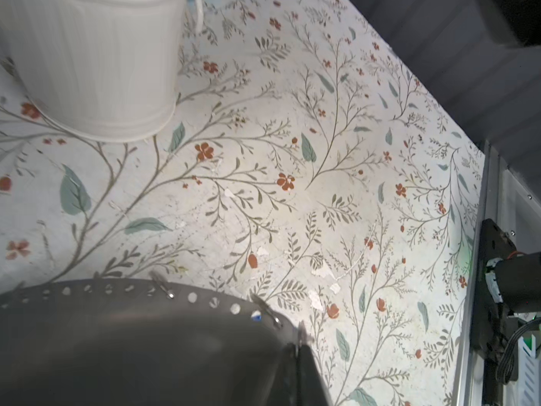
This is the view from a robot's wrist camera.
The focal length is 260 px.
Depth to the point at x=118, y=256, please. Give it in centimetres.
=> 17.2
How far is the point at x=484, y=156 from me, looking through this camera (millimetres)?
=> 453
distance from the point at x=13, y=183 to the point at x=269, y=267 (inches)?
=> 6.5
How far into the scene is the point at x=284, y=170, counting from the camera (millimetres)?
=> 250
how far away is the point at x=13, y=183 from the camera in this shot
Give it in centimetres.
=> 16.7
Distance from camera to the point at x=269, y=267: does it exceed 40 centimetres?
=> No.
